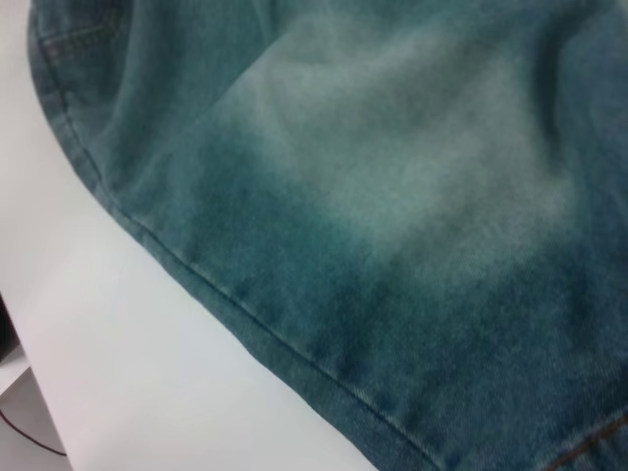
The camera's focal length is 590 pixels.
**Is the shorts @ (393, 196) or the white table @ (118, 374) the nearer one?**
the shorts

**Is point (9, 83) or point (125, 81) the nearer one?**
point (125, 81)

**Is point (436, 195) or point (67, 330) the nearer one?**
point (436, 195)

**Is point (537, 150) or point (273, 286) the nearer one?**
point (537, 150)

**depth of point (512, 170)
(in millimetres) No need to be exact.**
226 mm

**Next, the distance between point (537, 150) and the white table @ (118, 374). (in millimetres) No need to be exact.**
218 mm

